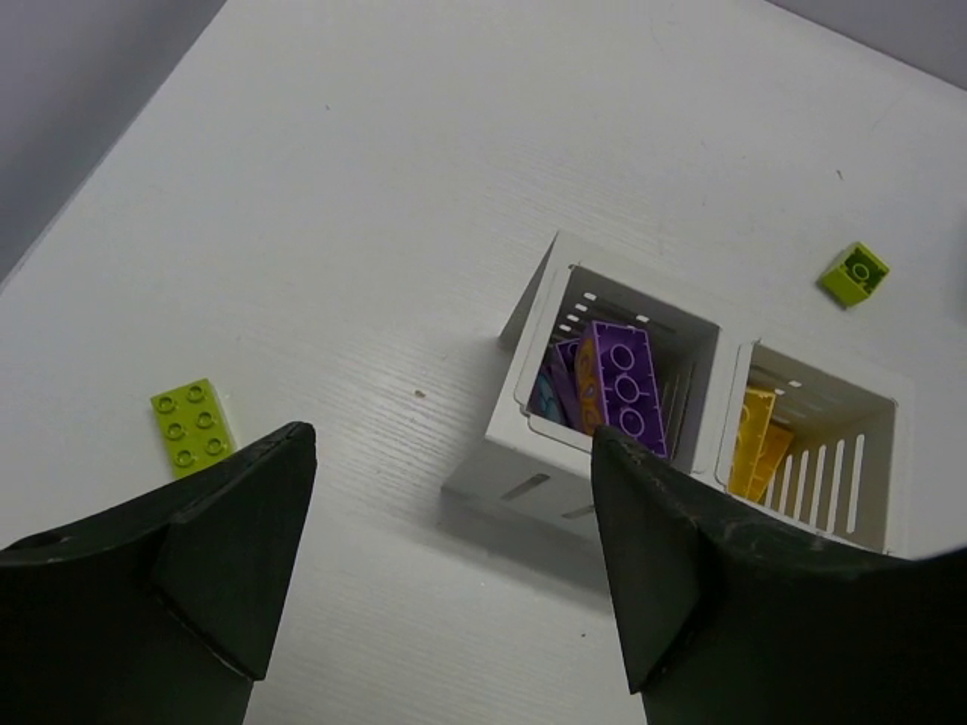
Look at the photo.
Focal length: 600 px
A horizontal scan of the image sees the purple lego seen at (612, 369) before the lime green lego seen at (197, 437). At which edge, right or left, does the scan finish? left
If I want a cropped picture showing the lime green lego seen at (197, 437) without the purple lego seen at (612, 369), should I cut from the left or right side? right
